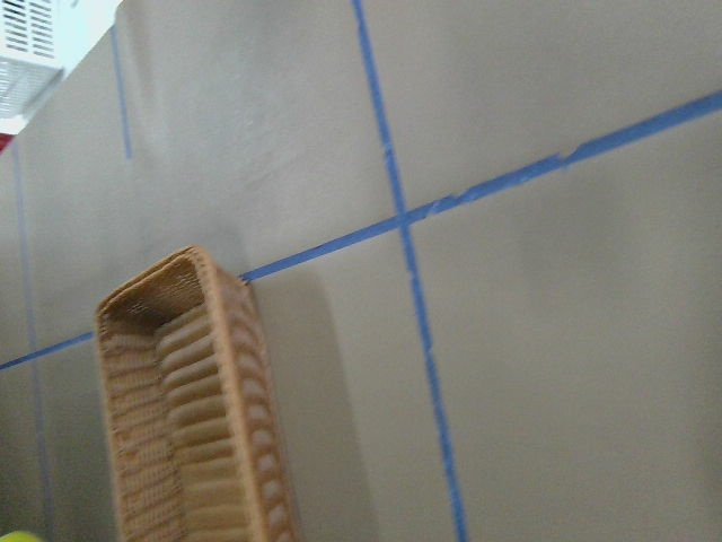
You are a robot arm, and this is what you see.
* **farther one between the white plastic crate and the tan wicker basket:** white plastic crate
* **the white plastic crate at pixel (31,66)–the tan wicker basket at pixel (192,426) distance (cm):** 86.8
